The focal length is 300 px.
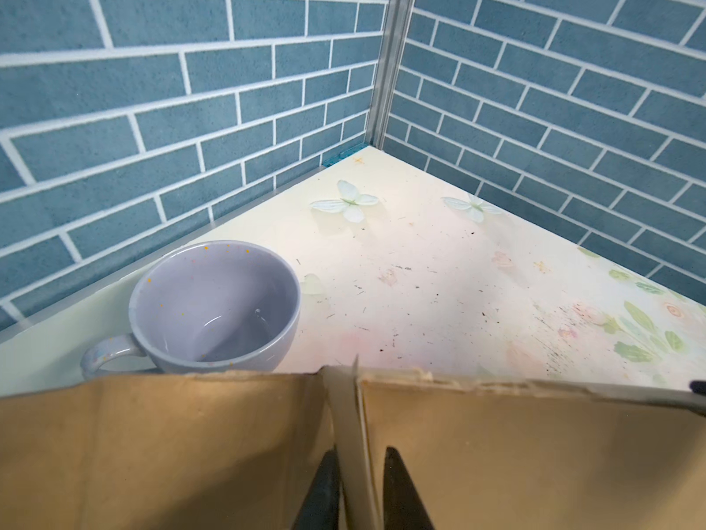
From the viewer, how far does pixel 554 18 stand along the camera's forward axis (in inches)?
18.36

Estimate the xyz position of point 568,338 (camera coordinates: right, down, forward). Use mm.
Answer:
(270, 86, 359)

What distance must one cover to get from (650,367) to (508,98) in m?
0.46

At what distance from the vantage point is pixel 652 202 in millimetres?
497

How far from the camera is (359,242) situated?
41.4 centimetres

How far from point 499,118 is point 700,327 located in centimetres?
44.3

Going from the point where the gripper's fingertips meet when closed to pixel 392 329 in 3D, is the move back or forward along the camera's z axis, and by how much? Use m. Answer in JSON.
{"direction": "forward", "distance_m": 0.229}

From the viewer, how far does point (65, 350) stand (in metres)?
0.26

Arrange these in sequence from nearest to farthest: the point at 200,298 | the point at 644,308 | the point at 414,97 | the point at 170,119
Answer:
the point at 200,298 → the point at 170,119 → the point at 644,308 → the point at 414,97

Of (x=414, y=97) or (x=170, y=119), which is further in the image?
(x=414, y=97)

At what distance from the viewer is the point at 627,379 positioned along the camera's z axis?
0.33 meters

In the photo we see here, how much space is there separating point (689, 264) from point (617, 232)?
11.6 cm

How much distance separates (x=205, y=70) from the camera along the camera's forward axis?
0.33 m

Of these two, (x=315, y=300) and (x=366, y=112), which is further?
(x=366, y=112)

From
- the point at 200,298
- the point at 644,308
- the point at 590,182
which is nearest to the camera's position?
the point at 200,298

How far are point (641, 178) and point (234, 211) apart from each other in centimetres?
66.1

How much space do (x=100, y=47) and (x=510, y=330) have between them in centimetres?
46.8

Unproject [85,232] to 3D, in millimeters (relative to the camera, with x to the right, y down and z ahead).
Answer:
(-262, -30, 300)

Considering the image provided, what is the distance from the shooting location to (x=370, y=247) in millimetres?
412

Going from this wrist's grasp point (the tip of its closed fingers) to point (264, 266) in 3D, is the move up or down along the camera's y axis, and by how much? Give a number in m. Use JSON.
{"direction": "up", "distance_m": 0.053}

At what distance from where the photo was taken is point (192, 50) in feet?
1.01

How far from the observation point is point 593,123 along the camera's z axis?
0.50m

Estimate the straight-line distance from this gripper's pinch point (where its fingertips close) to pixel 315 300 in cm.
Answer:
24.4

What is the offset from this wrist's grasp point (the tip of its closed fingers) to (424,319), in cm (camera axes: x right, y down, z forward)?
(8.0, 0.5, 24.7)

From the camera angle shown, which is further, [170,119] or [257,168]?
[257,168]

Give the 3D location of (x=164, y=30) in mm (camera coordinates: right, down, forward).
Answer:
(-168, -195, 283)

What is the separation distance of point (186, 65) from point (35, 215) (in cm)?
18.5
